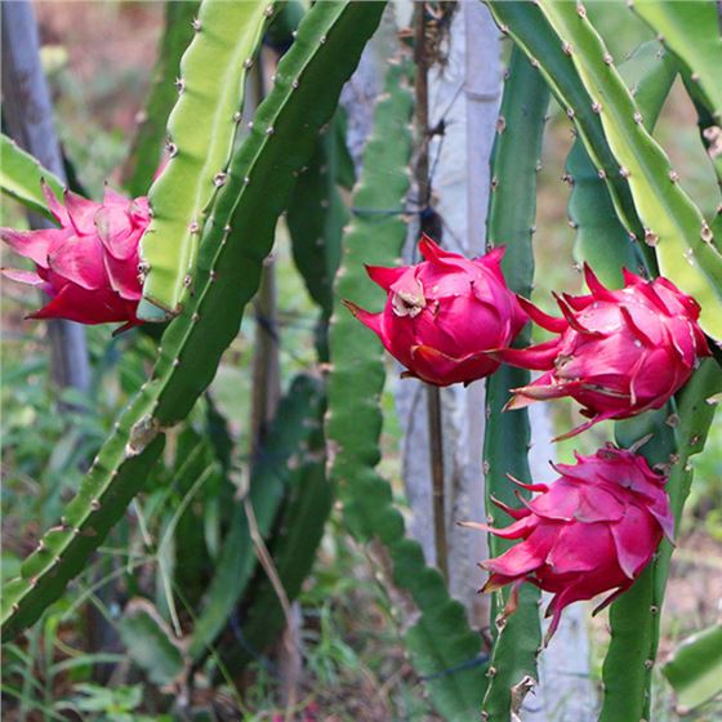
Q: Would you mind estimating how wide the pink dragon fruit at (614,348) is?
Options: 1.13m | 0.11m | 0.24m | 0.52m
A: 0.11m
